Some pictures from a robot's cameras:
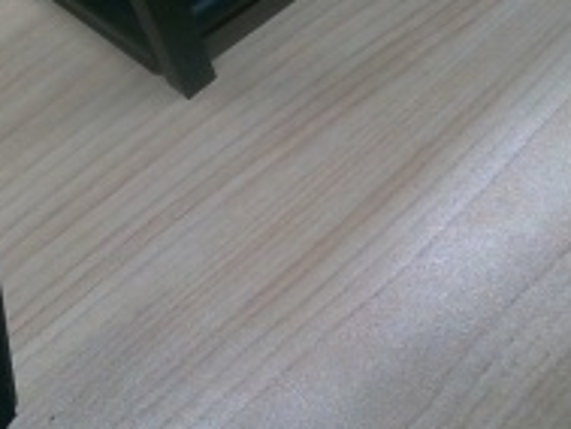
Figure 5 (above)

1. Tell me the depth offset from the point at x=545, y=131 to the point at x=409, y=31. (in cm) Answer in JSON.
{"result_cm": 4.0}
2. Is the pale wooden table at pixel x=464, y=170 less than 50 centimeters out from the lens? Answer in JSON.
{"result": true}
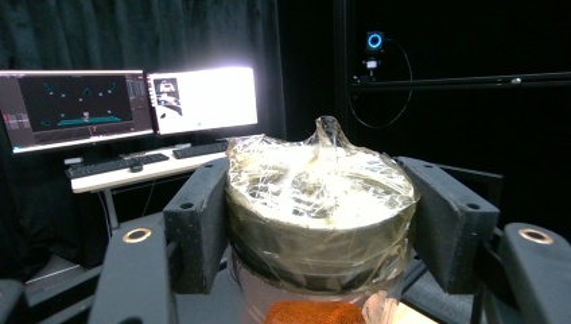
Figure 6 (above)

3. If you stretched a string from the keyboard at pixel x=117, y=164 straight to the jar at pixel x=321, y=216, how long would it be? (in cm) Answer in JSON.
{"result_cm": 158.6}
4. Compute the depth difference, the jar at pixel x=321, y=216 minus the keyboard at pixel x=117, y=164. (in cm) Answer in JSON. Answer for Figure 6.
{"result_cm": -135.1}
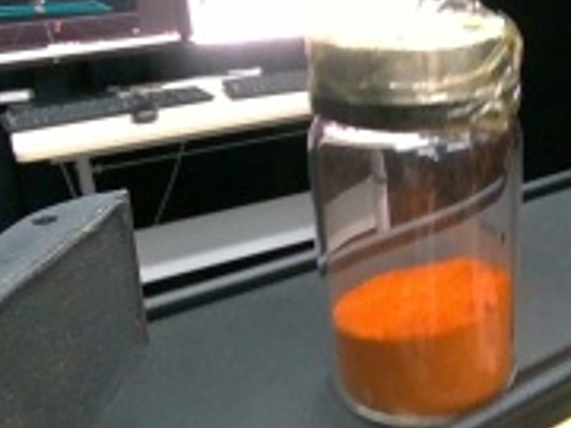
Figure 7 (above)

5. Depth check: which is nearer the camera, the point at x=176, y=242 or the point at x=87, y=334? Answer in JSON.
{"result": "point at x=87, y=334"}
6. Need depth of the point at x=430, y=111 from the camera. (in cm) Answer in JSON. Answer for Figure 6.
{"result_cm": 111.0}
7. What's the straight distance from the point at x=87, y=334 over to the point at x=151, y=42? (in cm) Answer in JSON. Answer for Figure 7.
{"result_cm": 197.7}
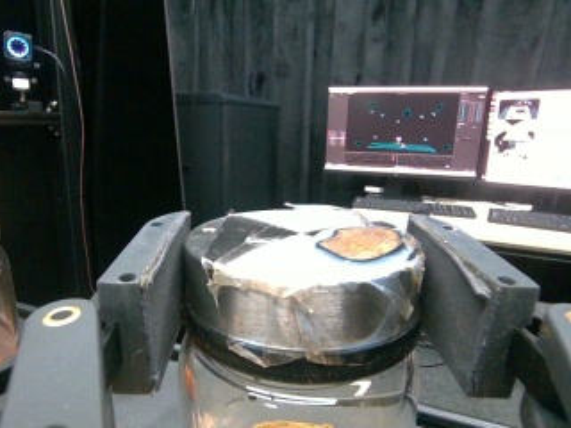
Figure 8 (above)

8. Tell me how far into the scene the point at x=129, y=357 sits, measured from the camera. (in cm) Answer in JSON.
{"result_cm": 7.2}
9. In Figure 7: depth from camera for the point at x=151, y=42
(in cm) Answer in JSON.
{"result_cm": 197.6}
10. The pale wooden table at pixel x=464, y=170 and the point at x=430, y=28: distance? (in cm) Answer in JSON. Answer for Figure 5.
{"result_cm": 7.0}
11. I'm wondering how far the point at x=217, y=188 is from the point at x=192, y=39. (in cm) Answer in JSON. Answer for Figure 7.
{"result_cm": 43.4}
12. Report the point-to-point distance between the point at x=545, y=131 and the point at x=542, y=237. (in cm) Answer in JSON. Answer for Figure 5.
{"result_cm": 4.0}
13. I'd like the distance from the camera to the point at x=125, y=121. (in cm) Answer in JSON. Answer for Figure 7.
{"result_cm": 154.9}
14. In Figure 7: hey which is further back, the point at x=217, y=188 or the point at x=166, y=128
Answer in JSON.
{"result": "point at x=217, y=188"}
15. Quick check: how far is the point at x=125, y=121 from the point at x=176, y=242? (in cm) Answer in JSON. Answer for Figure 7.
{"result_cm": 32.2}
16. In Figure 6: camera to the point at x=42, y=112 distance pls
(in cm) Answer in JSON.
{"result_cm": 139.1}
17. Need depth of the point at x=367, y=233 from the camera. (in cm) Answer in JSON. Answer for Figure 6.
{"result_cm": 7.2}
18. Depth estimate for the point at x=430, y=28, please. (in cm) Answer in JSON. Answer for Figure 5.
{"result_cm": 24.9}
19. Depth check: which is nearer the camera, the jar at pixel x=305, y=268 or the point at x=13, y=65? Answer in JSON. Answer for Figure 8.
{"result": "jar at pixel x=305, y=268"}
